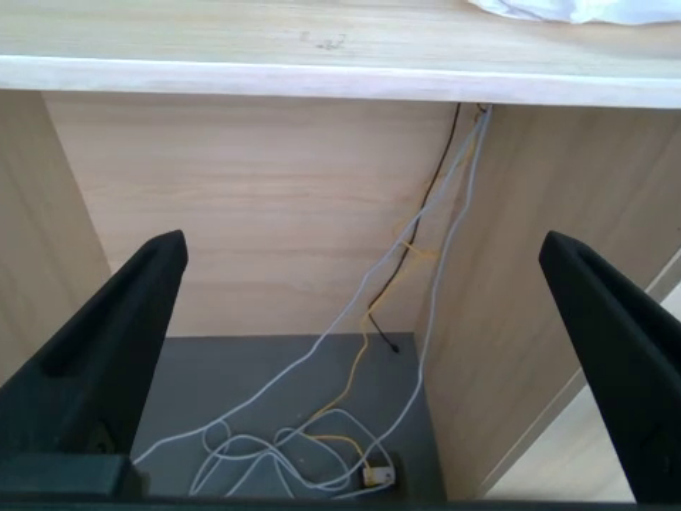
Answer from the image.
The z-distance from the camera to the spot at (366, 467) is 0.997 m.
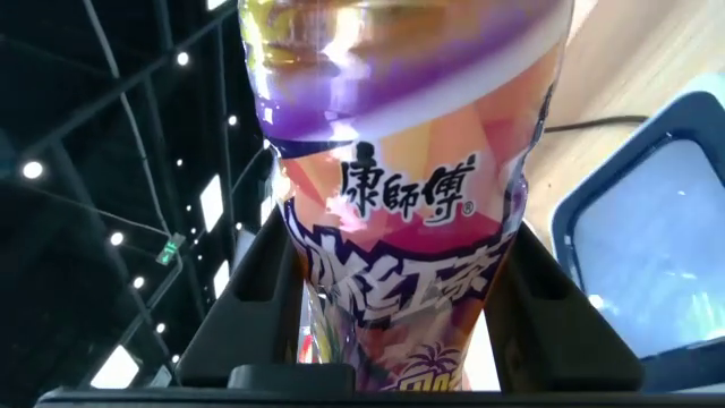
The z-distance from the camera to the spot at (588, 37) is 0.372 m.
